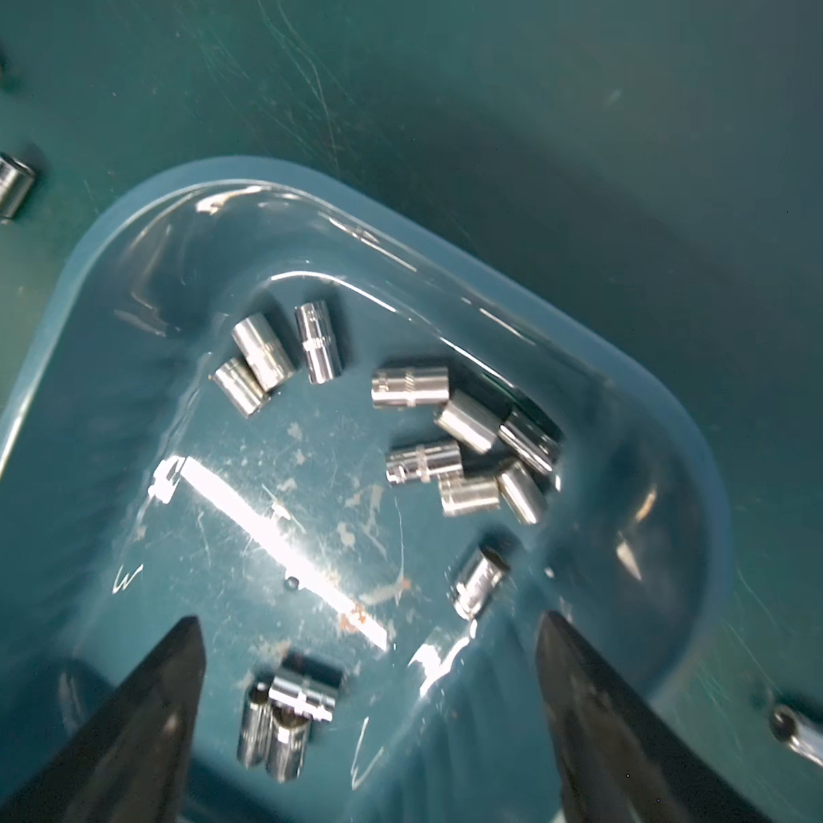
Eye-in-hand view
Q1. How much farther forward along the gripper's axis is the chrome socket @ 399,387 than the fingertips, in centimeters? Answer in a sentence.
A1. The remaining forward travel before the fingers are even with the chrome socket @ 399,387 is 7.8 centimeters.

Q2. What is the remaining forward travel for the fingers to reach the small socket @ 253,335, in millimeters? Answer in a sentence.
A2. Along the gripper's pointing direction, the small socket @ 253,335 lies ahead of the fingertips by 87 millimeters.

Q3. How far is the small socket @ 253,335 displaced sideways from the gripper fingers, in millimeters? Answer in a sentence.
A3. To line the gripper up with the small socket @ 253,335, it needs to move 37 millimeters to the left.

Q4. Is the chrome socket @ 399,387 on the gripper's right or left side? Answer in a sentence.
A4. With the gripper as reference, the chrome socket @ 399,387 sits to the right.

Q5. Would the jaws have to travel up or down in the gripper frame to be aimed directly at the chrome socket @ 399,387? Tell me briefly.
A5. You'd move up.

